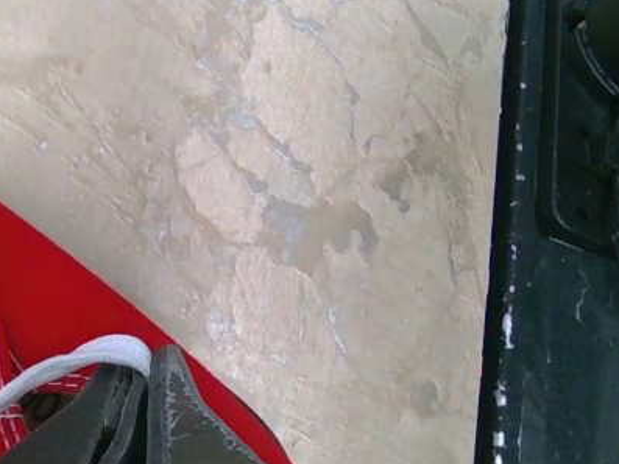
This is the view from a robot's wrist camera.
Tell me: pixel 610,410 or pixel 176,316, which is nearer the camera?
pixel 176,316
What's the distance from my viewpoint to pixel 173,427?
approximately 9.2 centimetres
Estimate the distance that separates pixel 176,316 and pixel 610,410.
approximately 17.4 centimetres
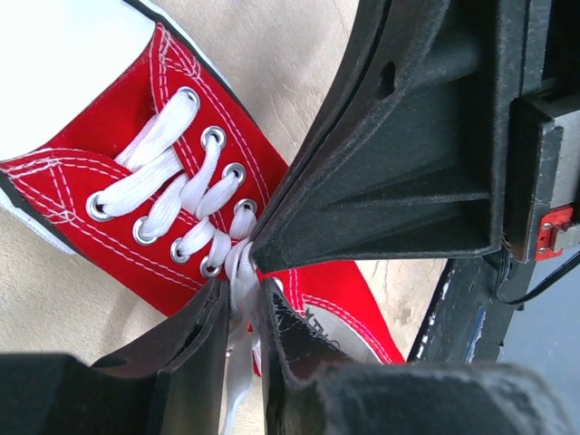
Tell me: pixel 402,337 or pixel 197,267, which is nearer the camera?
pixel 197,267
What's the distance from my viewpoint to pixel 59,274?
approximately 14.7 centimetres
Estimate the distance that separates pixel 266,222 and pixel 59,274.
approximately 8.6 centimetres
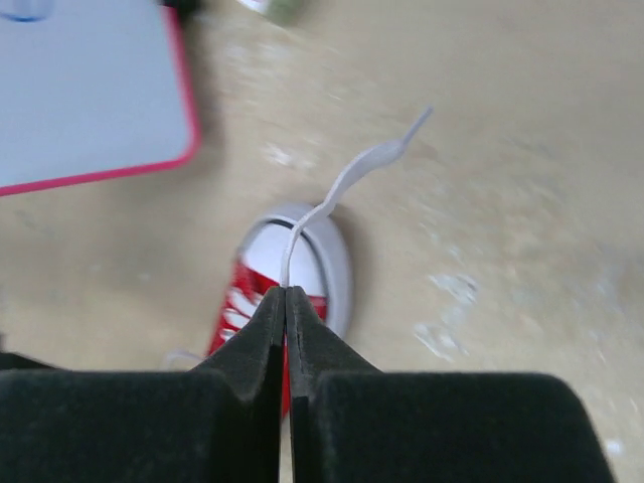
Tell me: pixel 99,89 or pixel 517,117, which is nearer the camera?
pixel 517,117
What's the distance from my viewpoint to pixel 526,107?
approximately 26.1 centimetres
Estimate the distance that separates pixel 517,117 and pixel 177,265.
approximately 28.8 centimetres
